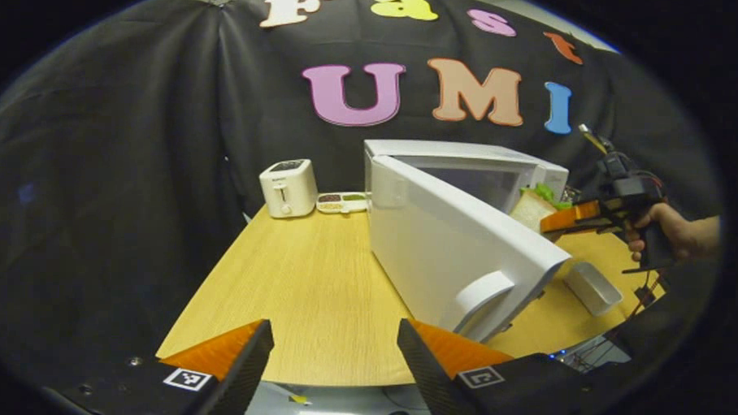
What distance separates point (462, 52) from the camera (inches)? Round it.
Around 25 inches.
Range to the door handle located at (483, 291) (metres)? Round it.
Maybe 0.15 metres.
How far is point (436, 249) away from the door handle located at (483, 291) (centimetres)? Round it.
They're about 11 centimetres apart.
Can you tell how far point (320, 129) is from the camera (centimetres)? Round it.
It's roughly 80 centimetres from the lens.
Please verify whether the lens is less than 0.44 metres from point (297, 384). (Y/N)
Y
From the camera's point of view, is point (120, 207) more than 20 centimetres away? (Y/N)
Y
